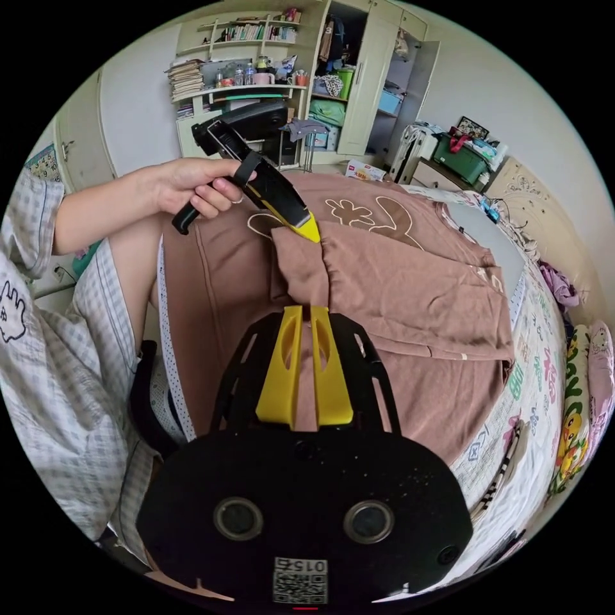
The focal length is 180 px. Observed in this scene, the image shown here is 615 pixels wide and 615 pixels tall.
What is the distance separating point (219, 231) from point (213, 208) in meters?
0.088

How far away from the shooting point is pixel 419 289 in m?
0.281

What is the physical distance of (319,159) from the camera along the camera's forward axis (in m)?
1.979

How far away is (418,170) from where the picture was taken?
147.2 cm

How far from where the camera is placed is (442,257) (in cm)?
36.5

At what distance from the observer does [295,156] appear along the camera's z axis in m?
1.767

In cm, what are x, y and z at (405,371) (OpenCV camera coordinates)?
(13.2, 8.0, 21.6)

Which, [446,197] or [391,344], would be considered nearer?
[391,344]

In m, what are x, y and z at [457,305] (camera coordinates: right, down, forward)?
(0.298, -0.013, 0.288)

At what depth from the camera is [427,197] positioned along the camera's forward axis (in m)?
0.574

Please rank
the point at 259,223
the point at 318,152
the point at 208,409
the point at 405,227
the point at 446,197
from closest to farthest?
the point at 208,409 → the point at 259,223 → the point at 405,227 → the point at 446,197 → the point at 318,152

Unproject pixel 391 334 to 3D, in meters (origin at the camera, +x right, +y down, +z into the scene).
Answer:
(0.116, 0.031, 0.234)

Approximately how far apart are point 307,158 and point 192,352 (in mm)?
2581

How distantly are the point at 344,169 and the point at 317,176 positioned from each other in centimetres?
224.0

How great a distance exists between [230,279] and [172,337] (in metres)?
0.112

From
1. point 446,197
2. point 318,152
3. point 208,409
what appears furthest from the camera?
point 318,152

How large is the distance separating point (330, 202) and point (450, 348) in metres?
0.405

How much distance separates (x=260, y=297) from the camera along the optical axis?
23.2 cm

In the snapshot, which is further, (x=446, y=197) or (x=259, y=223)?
(x=446, y=197)

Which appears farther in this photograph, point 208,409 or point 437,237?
point 437,237

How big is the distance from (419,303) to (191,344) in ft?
1.130

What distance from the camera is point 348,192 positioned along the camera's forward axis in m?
0.440

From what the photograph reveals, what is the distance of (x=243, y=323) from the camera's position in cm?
21.4
